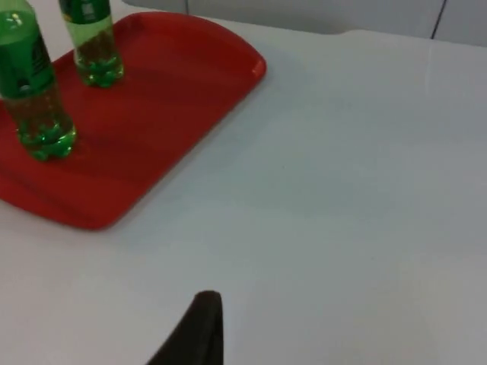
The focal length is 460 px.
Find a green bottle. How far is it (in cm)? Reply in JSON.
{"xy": [87, 17], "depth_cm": 55.0}
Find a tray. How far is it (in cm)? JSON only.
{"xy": [192, 70], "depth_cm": 65.5}
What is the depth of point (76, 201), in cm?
50.2
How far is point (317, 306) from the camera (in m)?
0.42
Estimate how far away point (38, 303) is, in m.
0.43
